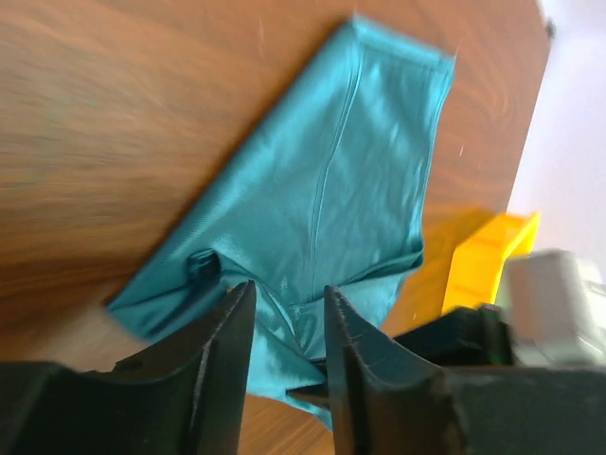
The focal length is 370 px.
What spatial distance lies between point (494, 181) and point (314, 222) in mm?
439

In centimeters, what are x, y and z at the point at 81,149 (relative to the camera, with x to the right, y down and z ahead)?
(-7.5, -2.7, 12.1)

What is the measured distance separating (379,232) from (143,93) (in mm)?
210

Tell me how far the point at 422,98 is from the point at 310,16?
0.459 ft

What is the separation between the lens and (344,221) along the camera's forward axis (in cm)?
25.6

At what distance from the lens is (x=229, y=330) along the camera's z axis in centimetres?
10.6

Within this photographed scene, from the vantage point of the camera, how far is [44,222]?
0.387ft

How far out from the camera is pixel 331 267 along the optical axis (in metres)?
0.26

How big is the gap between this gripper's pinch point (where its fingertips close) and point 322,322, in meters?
0.12

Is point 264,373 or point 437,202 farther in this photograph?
point 437,202

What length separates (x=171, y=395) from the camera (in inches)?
2.95

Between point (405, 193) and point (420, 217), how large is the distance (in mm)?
41

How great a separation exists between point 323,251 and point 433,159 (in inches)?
6.75

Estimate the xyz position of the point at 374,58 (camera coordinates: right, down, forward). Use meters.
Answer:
(0.040, -0.106, 0.226)

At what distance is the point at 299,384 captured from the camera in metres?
0.23

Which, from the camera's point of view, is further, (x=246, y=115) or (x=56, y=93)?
(x=246, y=115)

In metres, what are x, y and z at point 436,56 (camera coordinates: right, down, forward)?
(0.101, -0.138, 0.290)

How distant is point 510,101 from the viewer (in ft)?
1.70

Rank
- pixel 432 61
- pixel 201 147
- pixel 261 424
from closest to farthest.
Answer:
pixel 201 147
pixel 261 424
pixel 432 61

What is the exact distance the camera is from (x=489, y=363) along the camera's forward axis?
172mm

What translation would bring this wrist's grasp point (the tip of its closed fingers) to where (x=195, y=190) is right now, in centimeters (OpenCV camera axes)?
(-4.1, -4.2, 1.0)

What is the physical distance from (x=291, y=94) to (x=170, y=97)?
2.53 inches

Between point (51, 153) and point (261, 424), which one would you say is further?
point (261, 424)

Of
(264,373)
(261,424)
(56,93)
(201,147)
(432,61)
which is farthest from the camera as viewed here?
(432,61)

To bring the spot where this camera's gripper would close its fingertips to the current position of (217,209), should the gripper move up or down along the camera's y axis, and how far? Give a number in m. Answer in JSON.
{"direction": "up", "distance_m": 0.034}

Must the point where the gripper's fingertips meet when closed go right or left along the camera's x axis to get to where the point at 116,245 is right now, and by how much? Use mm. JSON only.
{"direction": "left", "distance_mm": 64}

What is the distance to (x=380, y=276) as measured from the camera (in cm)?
31.2
